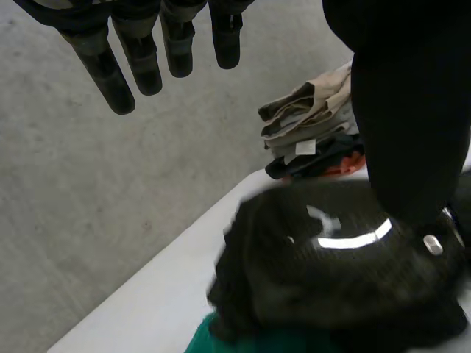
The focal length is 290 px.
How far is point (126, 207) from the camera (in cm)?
67.9
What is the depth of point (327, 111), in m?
0.58
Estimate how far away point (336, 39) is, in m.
1.85
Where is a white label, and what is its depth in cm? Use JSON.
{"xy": [305, 147], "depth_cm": 63.0}
